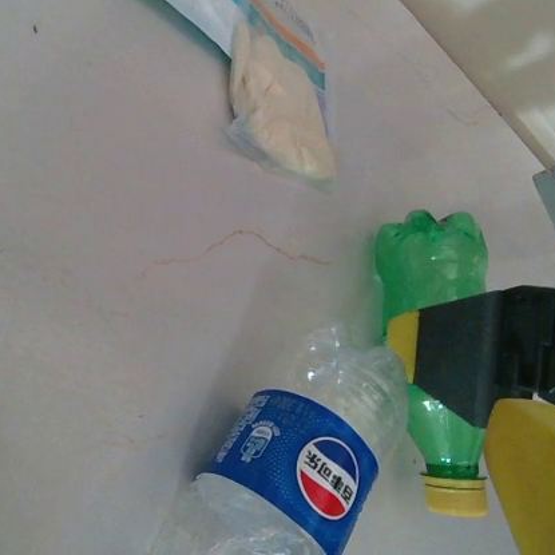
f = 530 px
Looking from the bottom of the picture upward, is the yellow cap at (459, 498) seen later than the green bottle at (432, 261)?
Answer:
no
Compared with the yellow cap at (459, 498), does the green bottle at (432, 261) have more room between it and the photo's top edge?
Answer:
no
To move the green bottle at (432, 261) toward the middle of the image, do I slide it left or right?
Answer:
left
